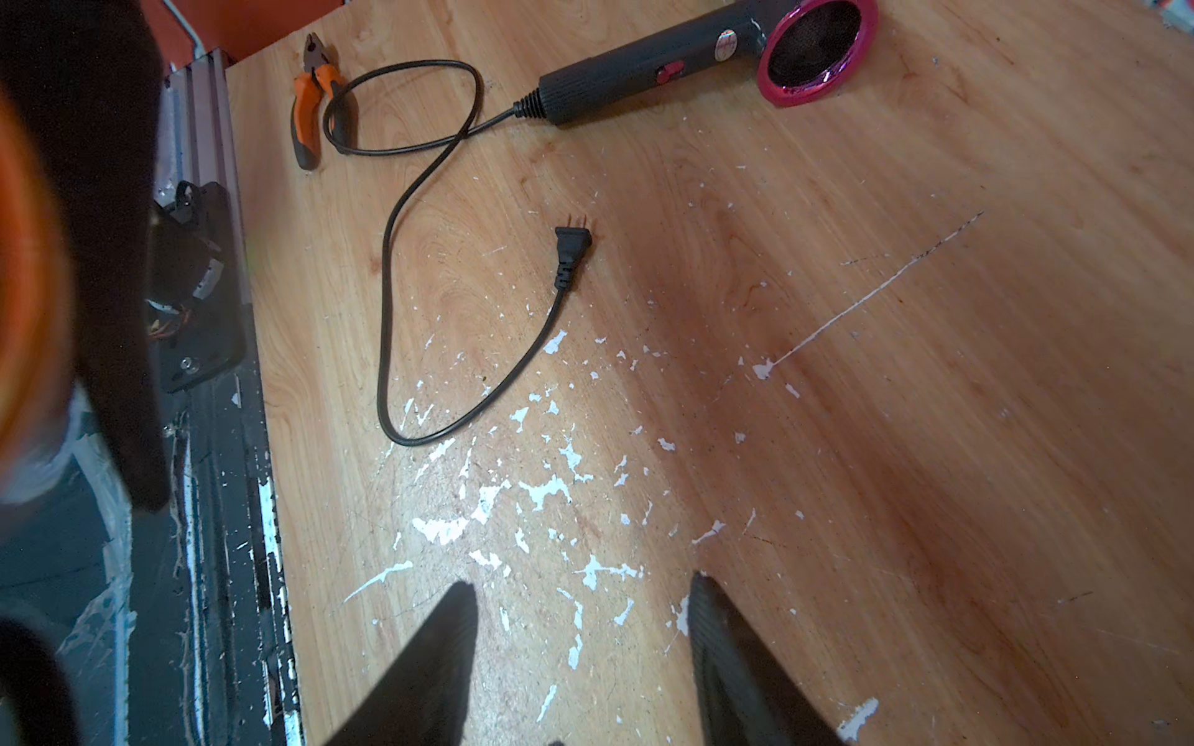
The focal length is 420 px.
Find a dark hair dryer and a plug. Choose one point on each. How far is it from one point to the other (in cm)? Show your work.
Dark hair dryer: at (810, 40), depth: about 30.1 cm
Plug: at (574, 239), depth: about 30.9 cm
Offset in the image plane: about 21.6 cm
Depth offset = 30.9 - 30.1 = 0.8 cm
Straight-line distance = sqrt(offset in the image plane^2 + depth offset^2) = sqrt(21.6^2 + 0.8^2) = 21.6 cm
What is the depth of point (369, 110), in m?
0.42
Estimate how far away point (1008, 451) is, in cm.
23.0
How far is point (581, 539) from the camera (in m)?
0.26
